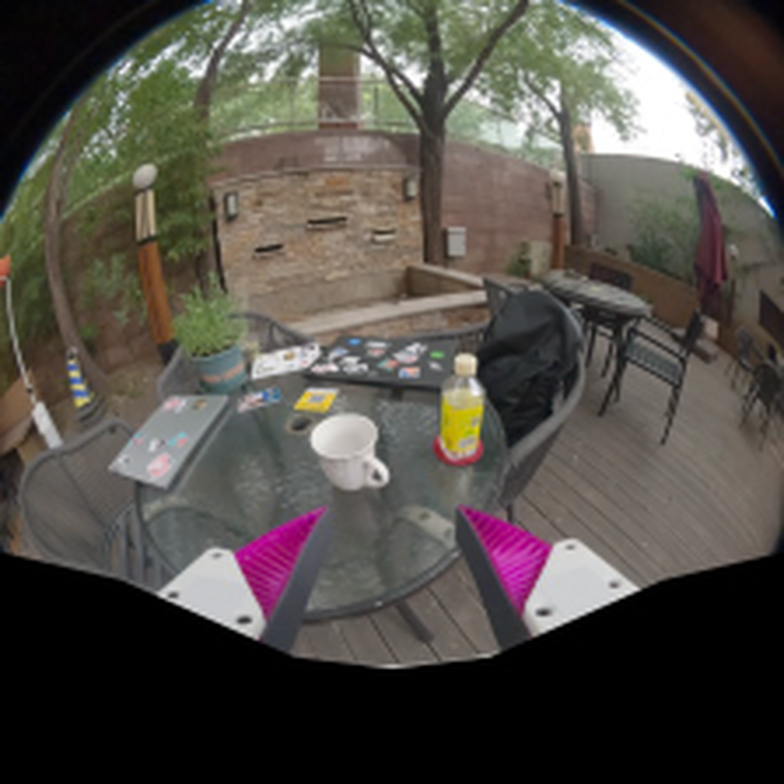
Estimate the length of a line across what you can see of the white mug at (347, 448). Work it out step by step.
Physical size ≈ 10.8 cm
Opposite edges: (339, 418), (358, 489)
Apparent size = √((358 - 339)² + (489 - 418)²) = 73 px
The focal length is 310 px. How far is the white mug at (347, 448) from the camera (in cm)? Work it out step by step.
Distance from the camera = focal length · physical size / apparent size = 310 · 10.8 / 73 = 45.9 cm
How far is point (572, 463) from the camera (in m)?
1.393
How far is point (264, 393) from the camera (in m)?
0.664
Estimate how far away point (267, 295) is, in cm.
326.9
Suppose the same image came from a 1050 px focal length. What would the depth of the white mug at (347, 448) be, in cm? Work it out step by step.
Distance from the camera = focal length · physical size / apparent size = 1050 · 10.8 / 73 = 155.3 cm
